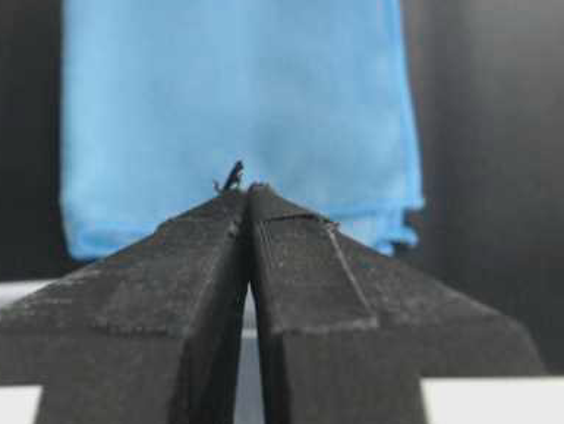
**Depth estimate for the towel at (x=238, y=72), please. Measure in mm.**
The depth is 395 millimeters.

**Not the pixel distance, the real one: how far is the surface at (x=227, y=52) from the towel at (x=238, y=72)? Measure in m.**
Around 0.010 meters.

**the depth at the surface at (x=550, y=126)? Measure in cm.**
Approximately 40.0 centimeters.

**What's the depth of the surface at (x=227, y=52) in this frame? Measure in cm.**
I'd estimate 39.7 centimeters.

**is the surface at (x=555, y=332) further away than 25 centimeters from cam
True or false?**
True

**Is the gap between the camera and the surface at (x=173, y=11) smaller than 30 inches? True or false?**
True

